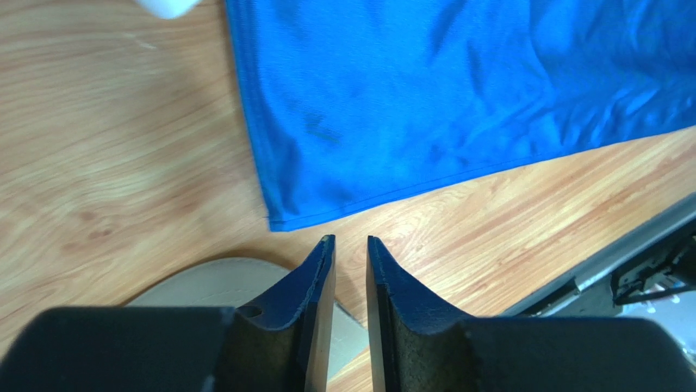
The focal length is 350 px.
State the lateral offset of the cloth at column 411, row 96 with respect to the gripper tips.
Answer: 3 cm right.
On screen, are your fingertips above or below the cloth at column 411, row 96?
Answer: Below.
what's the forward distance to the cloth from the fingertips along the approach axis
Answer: 9 cm.
